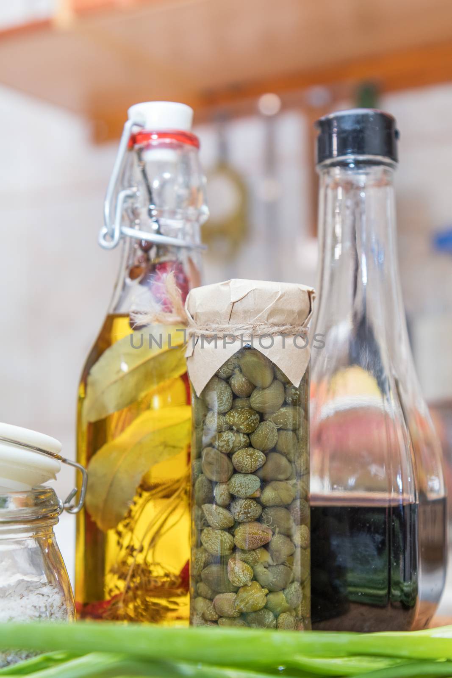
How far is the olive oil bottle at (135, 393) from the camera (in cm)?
37.0
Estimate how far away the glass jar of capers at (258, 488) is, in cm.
29.5
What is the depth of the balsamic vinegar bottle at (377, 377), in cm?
35.2
